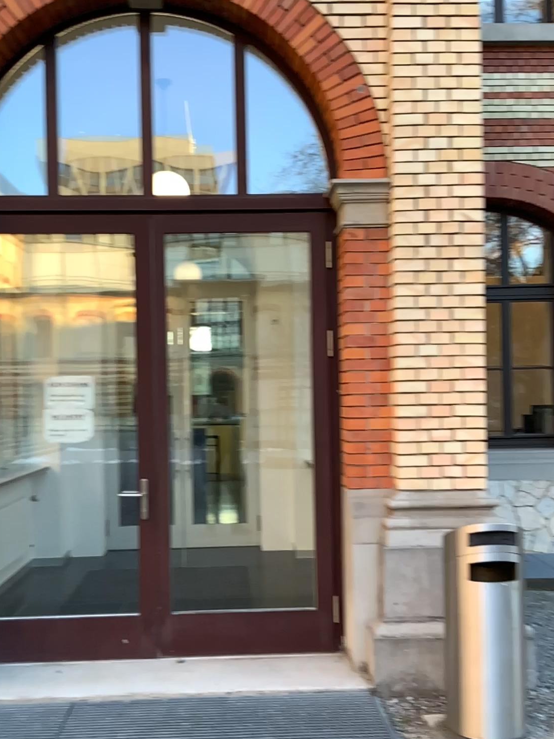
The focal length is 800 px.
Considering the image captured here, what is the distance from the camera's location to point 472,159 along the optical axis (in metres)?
4.70

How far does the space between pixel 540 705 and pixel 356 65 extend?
3678 millimetres

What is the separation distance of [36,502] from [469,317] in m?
2.83

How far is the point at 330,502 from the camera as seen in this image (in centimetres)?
495

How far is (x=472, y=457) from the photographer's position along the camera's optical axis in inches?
181

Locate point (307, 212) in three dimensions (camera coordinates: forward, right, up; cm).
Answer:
(500, 19, 97)

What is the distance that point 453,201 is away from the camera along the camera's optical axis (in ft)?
15.4

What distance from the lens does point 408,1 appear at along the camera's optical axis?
4732 mm

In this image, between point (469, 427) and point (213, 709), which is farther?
point (469, 427)

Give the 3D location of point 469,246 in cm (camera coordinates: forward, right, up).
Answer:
(466, 110, 70)

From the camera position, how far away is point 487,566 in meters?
3.91

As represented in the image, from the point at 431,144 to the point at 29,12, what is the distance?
248 cm

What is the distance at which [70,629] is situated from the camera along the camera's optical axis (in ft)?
15.8

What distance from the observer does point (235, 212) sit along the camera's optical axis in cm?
495

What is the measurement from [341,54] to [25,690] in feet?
13.2

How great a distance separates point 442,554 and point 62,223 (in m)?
2.98

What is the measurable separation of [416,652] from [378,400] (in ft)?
4.65

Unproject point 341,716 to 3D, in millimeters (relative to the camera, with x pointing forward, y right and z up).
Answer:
(3924, 319, -1721)

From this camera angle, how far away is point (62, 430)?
4912 mm
